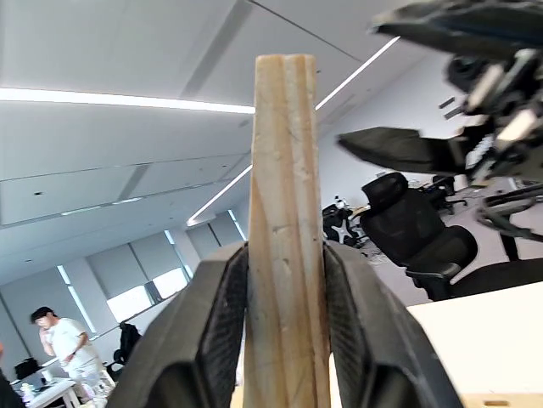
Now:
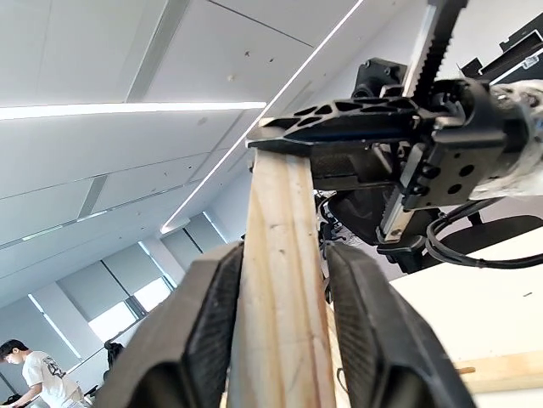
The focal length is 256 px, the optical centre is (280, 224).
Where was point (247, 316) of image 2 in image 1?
moved
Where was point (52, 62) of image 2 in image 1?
[118, 55]
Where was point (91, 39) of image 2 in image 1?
[156, 38]
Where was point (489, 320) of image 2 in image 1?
[528, 358]
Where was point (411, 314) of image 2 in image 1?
on the gripper
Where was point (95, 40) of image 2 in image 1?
[159, 39]
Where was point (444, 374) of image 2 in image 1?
on the gripper
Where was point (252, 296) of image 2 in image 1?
moved
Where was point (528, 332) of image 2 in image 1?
out of view
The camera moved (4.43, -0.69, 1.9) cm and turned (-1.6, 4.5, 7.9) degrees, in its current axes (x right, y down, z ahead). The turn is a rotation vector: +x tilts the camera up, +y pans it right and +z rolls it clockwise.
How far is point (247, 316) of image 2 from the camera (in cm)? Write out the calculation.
Match in image 1: it moved, so can't triangulate
Depth by eye ≈ 8.0 cm
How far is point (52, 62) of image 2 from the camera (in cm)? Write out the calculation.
Match in image 1: (118, 55)
Lens distortion: small
With the camera's turn undone = (118, 55) rotated by (1.6, -4.5, -7.9) degrees = (60, 61)
Shift in x = 60 - 52 = 8 px, too small to triangulate
Depth by eye ≈ 139.9 cm
